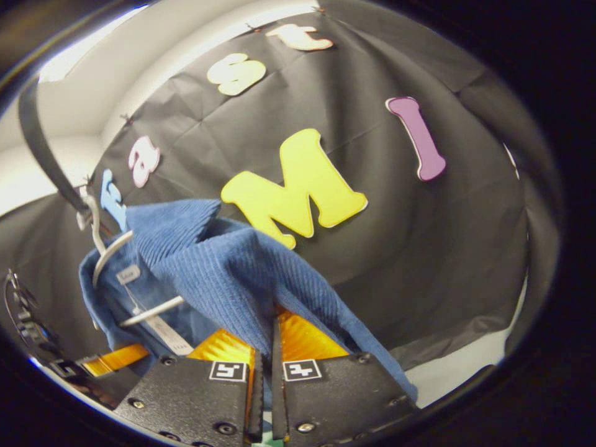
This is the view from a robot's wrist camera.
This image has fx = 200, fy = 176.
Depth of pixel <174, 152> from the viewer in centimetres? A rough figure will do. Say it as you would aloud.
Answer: Fifty-seven centimetres.
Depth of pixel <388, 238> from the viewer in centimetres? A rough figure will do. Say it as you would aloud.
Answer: Fifty-four centimetres.
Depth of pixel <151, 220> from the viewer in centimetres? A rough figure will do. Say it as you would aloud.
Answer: Twelve centimetres.
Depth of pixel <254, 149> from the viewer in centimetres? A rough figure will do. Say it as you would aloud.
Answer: Fifty-four centimetres.
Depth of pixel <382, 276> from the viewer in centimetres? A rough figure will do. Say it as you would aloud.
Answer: Fifty-seven centimetres.
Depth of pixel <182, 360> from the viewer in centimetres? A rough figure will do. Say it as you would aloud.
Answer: Six centimetres.
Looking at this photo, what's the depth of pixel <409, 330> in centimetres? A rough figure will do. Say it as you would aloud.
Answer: Fifty-eight centimetres.
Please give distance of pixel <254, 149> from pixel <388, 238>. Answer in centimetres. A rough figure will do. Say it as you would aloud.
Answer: Forty-nine centimetres.
